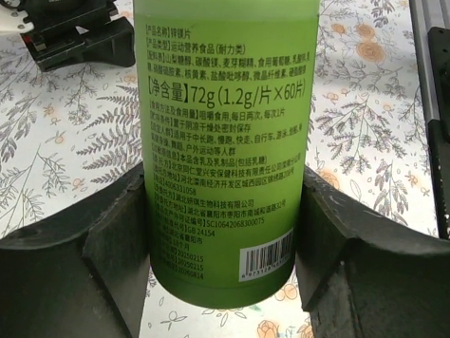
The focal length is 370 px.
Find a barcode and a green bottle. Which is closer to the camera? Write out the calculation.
Barcode: pixel (262, 259), depth ≈ 10.4 cm
Green bottle: pixel (227, 7), depth ≈ 7.8 cm
Depths: 7.8 < 10.4
Answer: green bottle
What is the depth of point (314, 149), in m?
0.409
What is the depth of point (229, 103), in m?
0.086
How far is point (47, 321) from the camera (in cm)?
6.2
